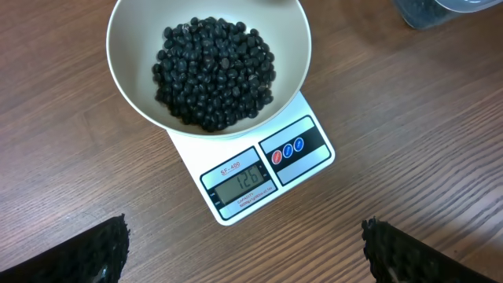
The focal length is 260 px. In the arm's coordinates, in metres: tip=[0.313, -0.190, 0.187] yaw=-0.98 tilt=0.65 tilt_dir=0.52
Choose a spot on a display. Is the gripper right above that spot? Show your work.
Display: pixel (241, 182)
Going straight down, the gripper lands at: (242, 204)
Error right in the image: about -0.001 m
Error up in the image: about 0.024 m
Image right, in the arm's axes = (cos(yaw), sin(yaw)) = (cos(-0.98), sin(-0.98)) = (0.557, -0.830)
Image up, in the arm's axes = (-sin(yaw), cos(yaw)) = (0.830, 0.557)
Move = error right * image right + error up * image up = -0.001 * (0.557, -0.830) + 0.024 * (0.830, 0.557) = (0.019, 0.014) m
New position = tip + move = (0.313, -0.190) + (0.019, 0.014) = (0.332, -0.176) m
Distance to move = sqrt(0.019^2 + 0.014^2) = 0.024 m
Lined up (within 0.02 m)? 0.024 >= 0.02, so no
